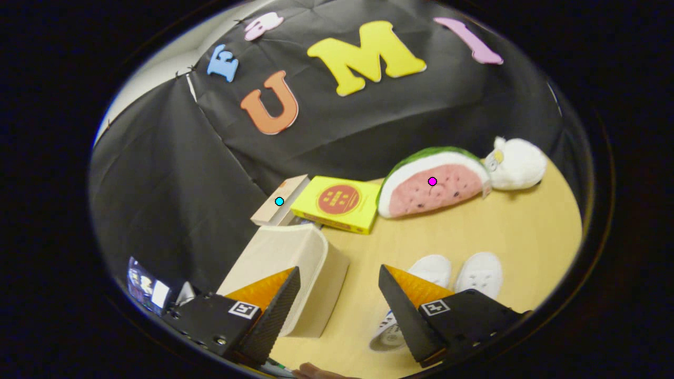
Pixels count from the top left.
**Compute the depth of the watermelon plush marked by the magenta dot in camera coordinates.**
About 33 centimetres

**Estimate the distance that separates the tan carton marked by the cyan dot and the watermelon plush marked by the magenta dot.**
About 48 centimetres

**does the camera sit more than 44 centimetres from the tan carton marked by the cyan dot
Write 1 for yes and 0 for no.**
1

